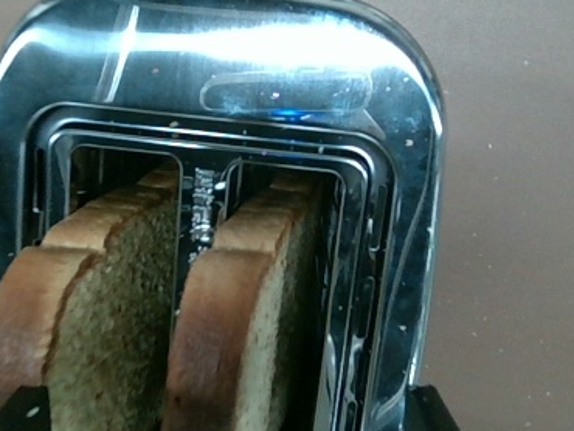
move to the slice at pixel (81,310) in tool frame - 4.4 cm left; 2.1 cm up; 1.2 cm forward
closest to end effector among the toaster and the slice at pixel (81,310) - the slice
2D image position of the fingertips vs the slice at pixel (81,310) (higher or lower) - lower
